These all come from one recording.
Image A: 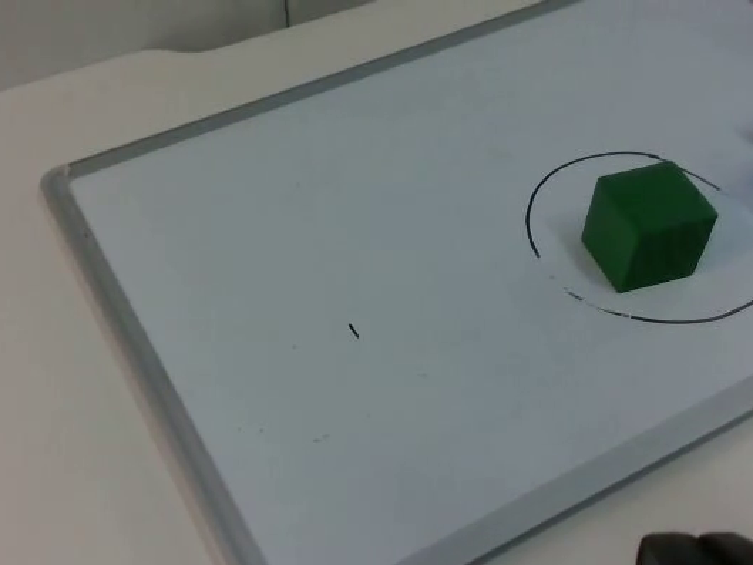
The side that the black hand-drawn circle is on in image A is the right.
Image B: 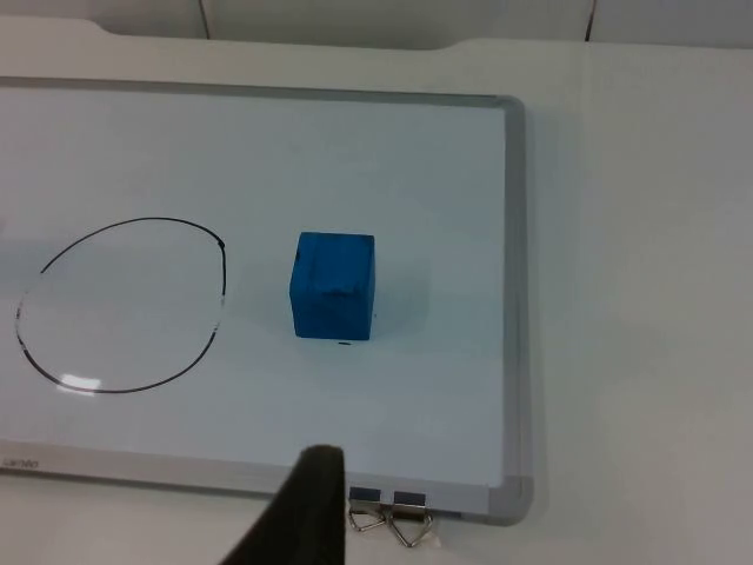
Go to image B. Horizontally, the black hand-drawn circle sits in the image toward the left.
